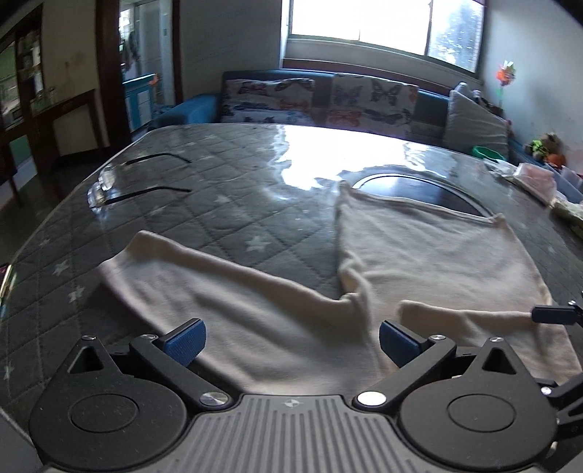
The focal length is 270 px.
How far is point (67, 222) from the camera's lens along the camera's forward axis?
0.941ft

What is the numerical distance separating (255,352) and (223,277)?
0.261 feet

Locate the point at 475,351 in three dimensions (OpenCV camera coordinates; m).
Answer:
(0.066, 0.035, 0.078)

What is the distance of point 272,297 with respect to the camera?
0.716 ft

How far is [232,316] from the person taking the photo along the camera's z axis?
0.669 ft

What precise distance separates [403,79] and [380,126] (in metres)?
0.69

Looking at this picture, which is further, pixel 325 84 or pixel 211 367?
pixel 325 84

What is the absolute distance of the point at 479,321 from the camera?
0.604 ft

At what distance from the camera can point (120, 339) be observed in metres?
0.18

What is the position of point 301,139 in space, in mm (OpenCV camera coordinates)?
(18, -238, 515)

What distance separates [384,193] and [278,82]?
156.2cm

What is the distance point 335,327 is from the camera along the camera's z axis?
19.5cm

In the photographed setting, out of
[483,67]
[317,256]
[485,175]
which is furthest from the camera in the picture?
[483,67]

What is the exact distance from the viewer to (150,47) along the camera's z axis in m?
2.57

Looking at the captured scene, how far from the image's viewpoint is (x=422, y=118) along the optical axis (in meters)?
1.62

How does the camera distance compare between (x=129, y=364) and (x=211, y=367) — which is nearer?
(x=129, y=364)

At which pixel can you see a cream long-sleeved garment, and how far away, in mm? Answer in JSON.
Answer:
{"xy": [430, 254], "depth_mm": 273}

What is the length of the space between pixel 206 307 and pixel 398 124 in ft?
6.04
